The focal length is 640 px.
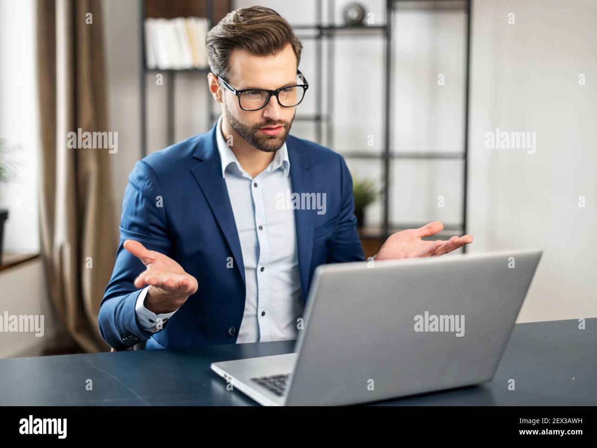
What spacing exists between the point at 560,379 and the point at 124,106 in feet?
10.3

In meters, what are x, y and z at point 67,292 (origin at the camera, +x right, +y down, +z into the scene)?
(-1.23, 0.36, 3.39)

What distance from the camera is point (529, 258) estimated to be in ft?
3.42

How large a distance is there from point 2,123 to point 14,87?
0.20 m

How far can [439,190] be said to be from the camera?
374cm

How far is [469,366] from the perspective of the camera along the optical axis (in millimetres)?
1102

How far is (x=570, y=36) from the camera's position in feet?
11.7

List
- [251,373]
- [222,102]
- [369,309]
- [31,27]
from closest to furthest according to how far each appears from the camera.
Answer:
1. [369,309]
2. [251,373]
3. [222,102]
4. [31,27]

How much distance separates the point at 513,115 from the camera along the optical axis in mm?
3654

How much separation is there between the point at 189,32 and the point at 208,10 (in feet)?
0.51

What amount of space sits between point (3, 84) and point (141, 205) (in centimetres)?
210

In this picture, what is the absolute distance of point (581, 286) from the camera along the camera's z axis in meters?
3.70

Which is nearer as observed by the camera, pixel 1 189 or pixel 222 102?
pixel 222 102

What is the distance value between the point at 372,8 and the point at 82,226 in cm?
201

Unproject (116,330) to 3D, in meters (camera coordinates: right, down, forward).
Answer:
(-0.42, 0.25, 1.48)

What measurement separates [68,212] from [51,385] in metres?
2.32

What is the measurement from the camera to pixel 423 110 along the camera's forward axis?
12.0 ft

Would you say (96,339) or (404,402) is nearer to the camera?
(404,402)

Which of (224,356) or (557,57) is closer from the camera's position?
(224,356)

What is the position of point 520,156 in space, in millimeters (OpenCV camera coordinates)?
(1285, -393, 3693)

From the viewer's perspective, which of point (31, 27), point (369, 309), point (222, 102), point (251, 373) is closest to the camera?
point (369, 309)

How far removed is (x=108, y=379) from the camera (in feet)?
3.83

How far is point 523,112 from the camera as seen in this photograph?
3653 millimetres
